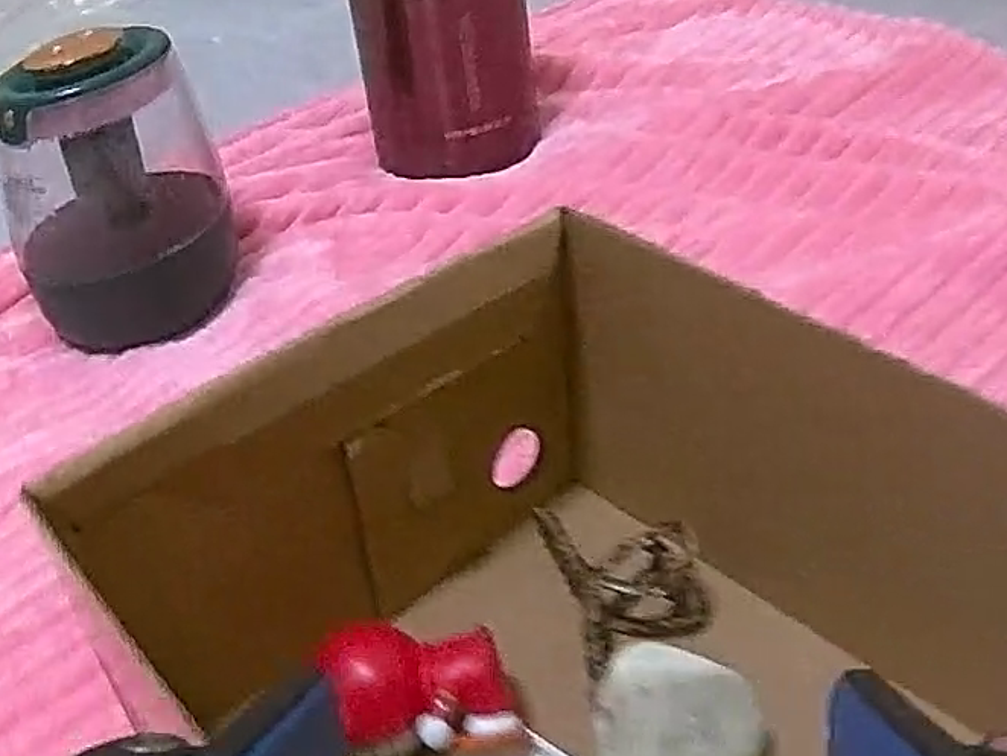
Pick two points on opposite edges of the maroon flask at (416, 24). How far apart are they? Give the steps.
True size ~ 11.1 cm
Opposite edges: (352, 33), (526, 11)
Size in pixels = sqrt((526 - 352)**2 + (33 - 11)**2) = 175 px
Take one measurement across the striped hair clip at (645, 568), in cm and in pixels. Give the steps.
True size ~ 5.2 cm
Opposite edges: (572, 596), (694, 551)
Size in pixels = sqrt((694 - 572)**2 + (596 - 551)**2) = 130 px
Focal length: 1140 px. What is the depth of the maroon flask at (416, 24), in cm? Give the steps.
Depth = focal length * true size / size in pixels = 1140 * 11.1 / 175 = 72.3 cm
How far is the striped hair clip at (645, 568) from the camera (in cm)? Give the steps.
Depth = focal length * true size / size in pixels = 1140 * 5.2 / 130 = 45.6 cm
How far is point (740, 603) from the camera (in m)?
0.418
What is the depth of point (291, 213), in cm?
67.6
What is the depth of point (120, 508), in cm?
30.7
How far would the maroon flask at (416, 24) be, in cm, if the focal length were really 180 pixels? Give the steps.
Depth = focal length * true size / size in pixels = 180 * 11.1 / 175 = 11.4 cm
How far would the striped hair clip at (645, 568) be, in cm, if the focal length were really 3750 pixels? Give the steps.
Depth = focal length * true size / size in pixels = 3750 * 5.2 / 130 = 150.0 cm
